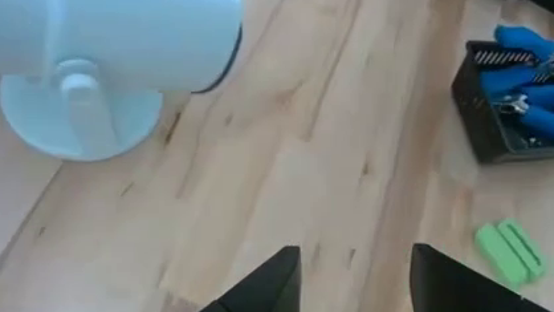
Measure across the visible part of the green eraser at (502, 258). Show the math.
Real span ~ 5.5 cm
Opposite edges: (480, 229), (522, 283)
Apparent span = sqrt((522 - 480)**2 + (283 - 229)**2) = 68 px
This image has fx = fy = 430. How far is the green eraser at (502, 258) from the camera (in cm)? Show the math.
Depth = focal length * real span / apparent span = 430 * 5.5 / 68 = 34.8 cm
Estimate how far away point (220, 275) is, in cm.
29.5
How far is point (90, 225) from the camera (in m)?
0.282
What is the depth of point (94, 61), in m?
0.200
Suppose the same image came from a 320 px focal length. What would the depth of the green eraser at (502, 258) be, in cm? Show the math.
Depth = focal length * real span / apparent span = 320 * 5.5 / 68 = 25.9 cm
